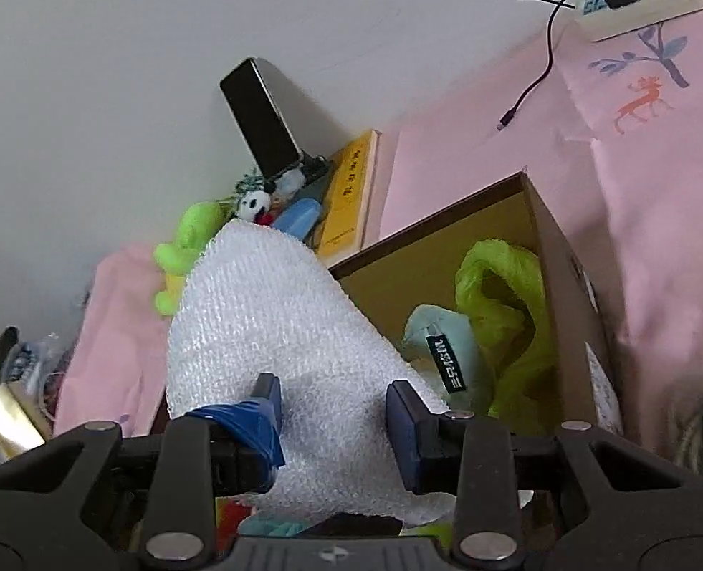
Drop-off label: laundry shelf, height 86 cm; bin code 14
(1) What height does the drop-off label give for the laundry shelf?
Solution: 86 cm
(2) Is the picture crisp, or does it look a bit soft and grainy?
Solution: It looks a bit soft and grainy, with fairly dim, muted lighting.
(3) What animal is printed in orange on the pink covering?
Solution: A deer with antlers
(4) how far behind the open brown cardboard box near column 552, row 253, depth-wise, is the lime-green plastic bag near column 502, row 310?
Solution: about 8.1 cm
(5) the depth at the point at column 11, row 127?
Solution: about 80.3 cm
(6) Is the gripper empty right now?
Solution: No, it has a white cloth between its fingers.
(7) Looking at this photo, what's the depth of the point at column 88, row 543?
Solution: about 5.4 cm
